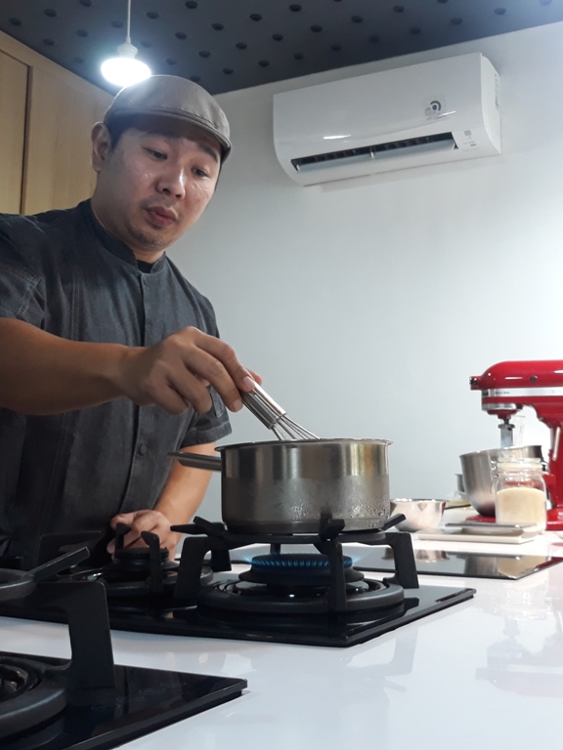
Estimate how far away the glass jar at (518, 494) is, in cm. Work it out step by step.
Edges: (523, 458), (523, 527)
True size: about 15.6 cm
Size in pixels = 527 - 458 = 69 px
Focal length: about 780 px
Distance = focal length * true size / size in pixels = 780 * 15.6 / 69 = 176.3 cm
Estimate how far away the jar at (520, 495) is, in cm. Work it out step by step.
Edges: (527, 458), (527, 528)
True size: about 15.9 cm
Size in pixels = 528 - 458 = 70 px
Distance = focal length * true size / size in pixels = 780 * 15.9 / 70 = 177.2 cm
